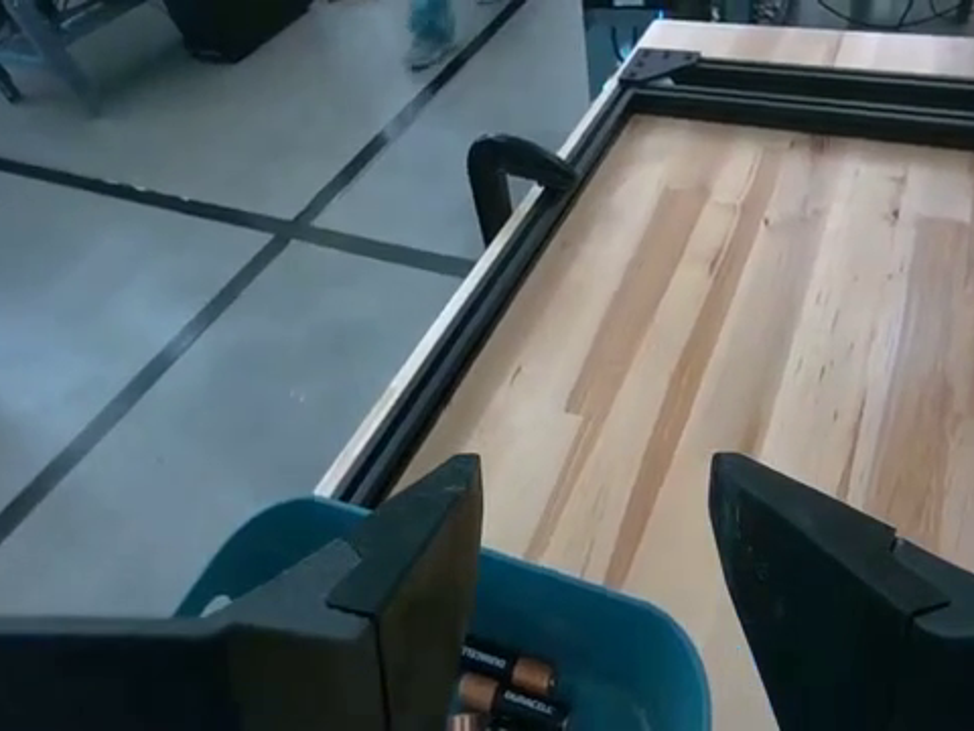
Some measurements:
Question: Based on the image, should the gripper go left or right to approach the teal bin at (615, 646)?
Answer: right

Question: Based on the image, should the gripper go left or right to retreat from the dark battery at (490, 660)?
Answer: right

